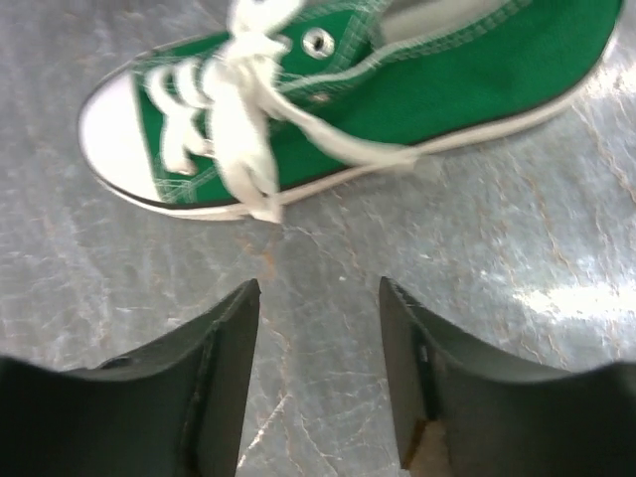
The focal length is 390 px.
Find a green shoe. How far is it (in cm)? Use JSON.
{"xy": [224, 126], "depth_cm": 13.8}
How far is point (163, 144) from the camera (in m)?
0.178
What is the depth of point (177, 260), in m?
0.246
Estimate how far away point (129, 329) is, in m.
0.265
